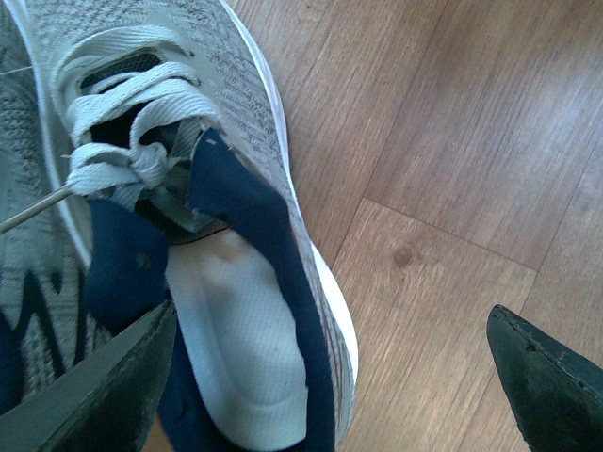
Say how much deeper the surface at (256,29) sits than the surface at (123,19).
7.9 cm.

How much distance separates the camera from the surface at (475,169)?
21.1 cm.

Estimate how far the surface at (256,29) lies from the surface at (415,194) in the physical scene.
12.7 cm.

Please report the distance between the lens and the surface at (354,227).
21.0 cm.

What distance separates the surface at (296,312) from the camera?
11.0 cm.

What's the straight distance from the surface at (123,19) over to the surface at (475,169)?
18.4 cm.

